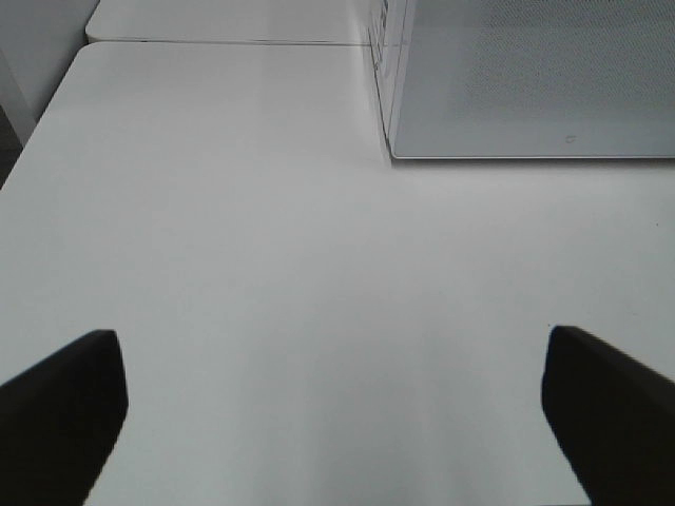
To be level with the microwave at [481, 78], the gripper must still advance 35.7 centimeters.
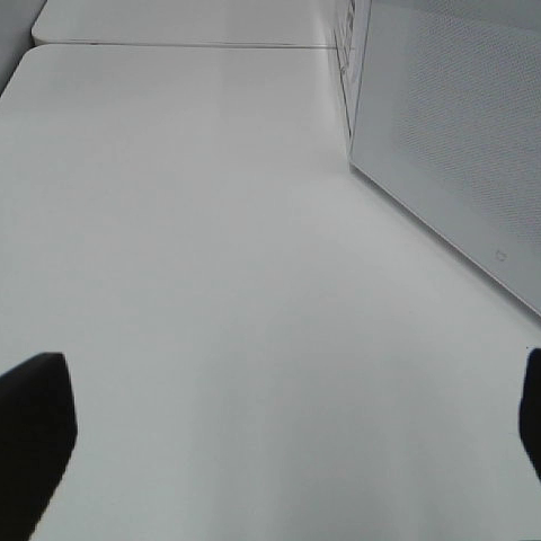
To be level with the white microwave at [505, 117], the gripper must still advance 26.2 centimeters.
